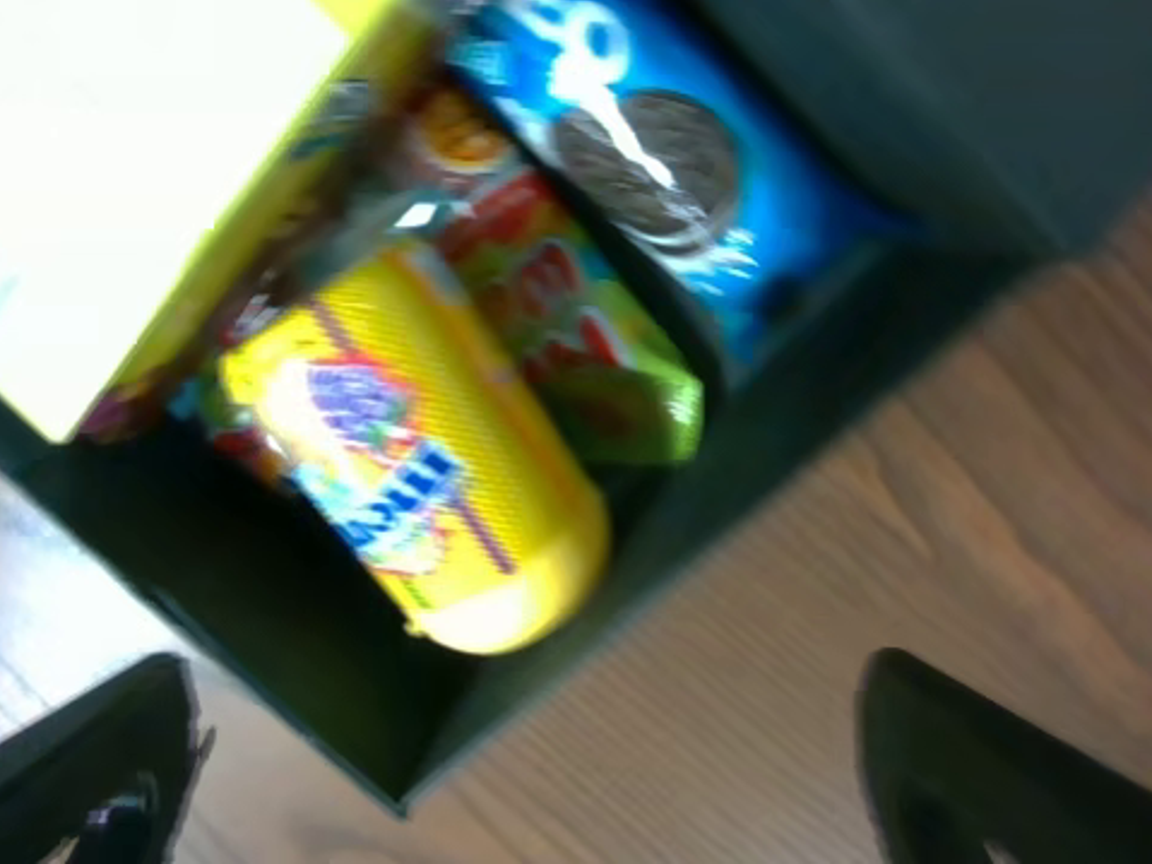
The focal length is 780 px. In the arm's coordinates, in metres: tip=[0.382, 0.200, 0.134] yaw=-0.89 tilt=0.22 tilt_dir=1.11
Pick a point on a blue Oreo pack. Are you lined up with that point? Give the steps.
Blue Oreo pack: pixel (609, 85)
Spot straight below the gripper: (550, 498)
Offset right in the picture: about 0.011 m
Offset up in the picture: about 0.089 m
Picture right, in the arm's axes = (cos(yaw), sin(yaw)) = (cos(-0.89), sin(-0.89)) = (0.629, -0.777)
Picture up, in the arm's axes = (-sin(yaw), cos(yaw)) = (0.777, 0.629)
Move = offset right * picture right + offset up * picture up = 0.011 * (0.629, -0.777) + 0.089 * (0.777, 0.629) = (0.076, 0.047) m
New position = tip + move = (0.382, 0.200) + (0.076, 0.047) = (0.458, 0.247) m
Distance to move = sqrt(0.076^2 + 0.047^2) = 0.089 m
Lined up (within 0.02 m)? 0.089 >= 0.02, so no
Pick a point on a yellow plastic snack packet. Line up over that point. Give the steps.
Yellow plastic snack packet: pixel (386, 393)
Spot straight below the gripper: (550, 498)
Offset right in the picture: about -0.034 m
Offset up in the picture: about 0.025 m
Picture right, in the arm's axes = (cos(yaw), sin(yaw)) = (cos(-0.89), sin(-0.89)) = (0.629, -0.777)
Picture up, in the arm's axes = (-sin(yaw), cos(yaw)) = (0.777, 0.629)
Move = offset right * picture right + offset up * picture up = -0.034 * (0.629, -0.777) + 0.025 * (0.777, 0.629) = (-0.002, 0.042) m
New position = tip + move = (0.382, 0.200) + (-0.002, 0.042) = (0.380, 0.242) m
Distance to move = sqrt((-0.002)^2 + 0.042^2) = 0.042 m
Lined up before the move (within 0.02 m)? 0.042 >= 0.02, so no
